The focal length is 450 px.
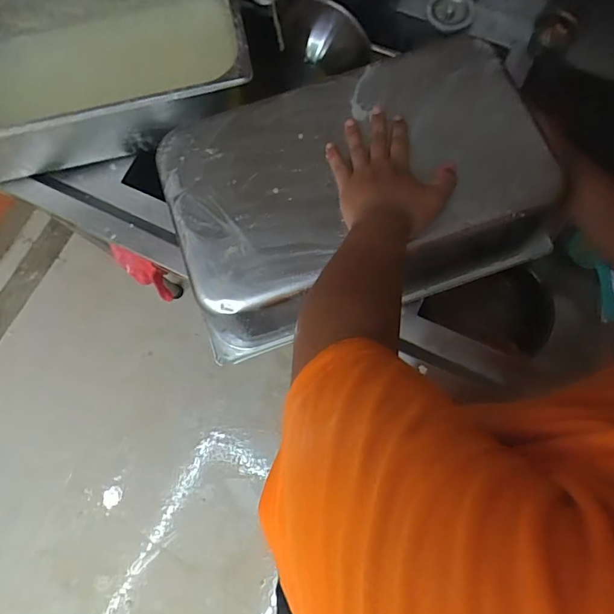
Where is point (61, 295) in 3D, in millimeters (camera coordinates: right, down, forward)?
(-878, -40, 1621)

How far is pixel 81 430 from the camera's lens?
1507 mm

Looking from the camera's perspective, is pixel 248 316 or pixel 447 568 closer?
pixel 447 568

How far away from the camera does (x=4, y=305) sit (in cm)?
163.6

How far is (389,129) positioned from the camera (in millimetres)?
551

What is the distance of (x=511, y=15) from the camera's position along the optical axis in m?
0.766

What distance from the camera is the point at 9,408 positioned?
4.932 feet

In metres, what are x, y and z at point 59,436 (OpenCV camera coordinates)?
(-0.817, 0.429, 1.494)

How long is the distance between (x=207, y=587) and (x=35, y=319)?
1.055 metres

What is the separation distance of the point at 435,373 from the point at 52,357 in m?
1.421

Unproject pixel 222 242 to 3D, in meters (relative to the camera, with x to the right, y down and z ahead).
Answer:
(-0.102, -0.078, 0.546)

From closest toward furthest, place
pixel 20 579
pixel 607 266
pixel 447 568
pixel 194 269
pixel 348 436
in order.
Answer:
1. pixel 447 568
2. pixel 348 436
3. pixel 194 269
4. pixel 607 266
5. pixel 20 579

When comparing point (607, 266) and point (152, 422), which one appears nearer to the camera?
point (607, 266)

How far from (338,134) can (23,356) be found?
4.775 ft

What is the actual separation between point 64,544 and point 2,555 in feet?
0.660

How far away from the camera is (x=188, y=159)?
574 mm

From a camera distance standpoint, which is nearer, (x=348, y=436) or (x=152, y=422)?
(x=348, y=436)

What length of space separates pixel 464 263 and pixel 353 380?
1.456 ft

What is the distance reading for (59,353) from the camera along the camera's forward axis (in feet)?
5.168

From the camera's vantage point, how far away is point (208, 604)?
1352 millimetres

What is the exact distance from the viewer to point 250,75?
2.007ft

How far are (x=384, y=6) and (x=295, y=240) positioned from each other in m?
0.547

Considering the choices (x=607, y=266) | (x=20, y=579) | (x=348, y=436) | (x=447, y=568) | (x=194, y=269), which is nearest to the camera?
(x=447, y=568)
